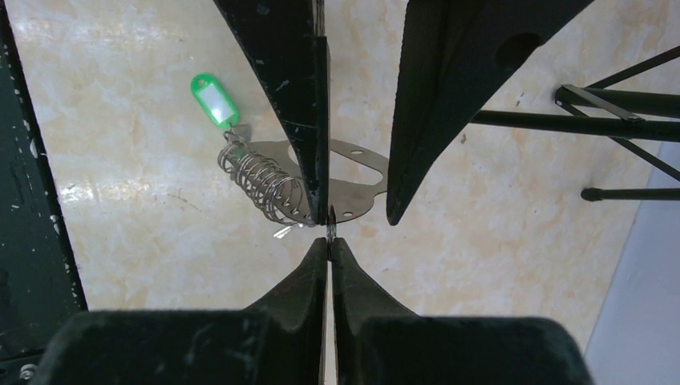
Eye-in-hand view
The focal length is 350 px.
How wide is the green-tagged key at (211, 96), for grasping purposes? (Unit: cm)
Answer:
2.3 centimeters
